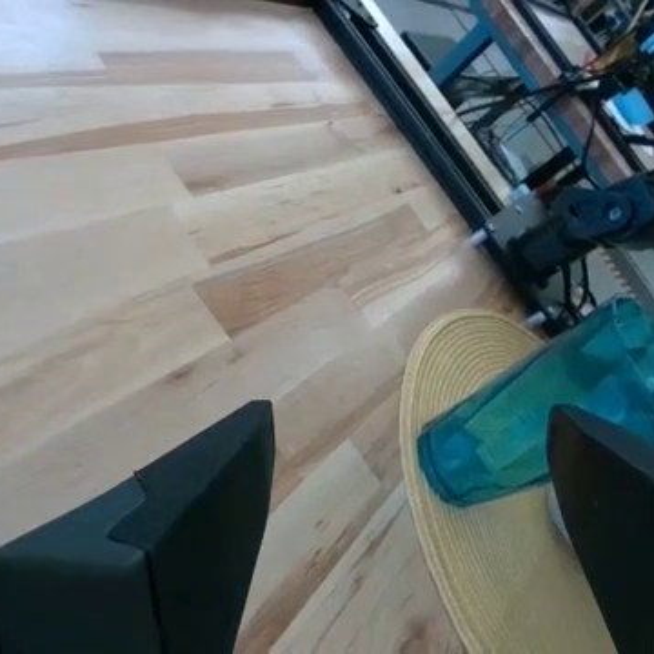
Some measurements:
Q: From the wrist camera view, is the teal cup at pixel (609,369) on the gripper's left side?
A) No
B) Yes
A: A
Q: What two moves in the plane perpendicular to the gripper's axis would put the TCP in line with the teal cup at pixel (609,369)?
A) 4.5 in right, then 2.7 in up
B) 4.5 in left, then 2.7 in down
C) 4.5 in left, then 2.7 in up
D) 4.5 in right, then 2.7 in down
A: D
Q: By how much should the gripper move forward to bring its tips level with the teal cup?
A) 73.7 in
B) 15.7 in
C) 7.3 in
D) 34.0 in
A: C
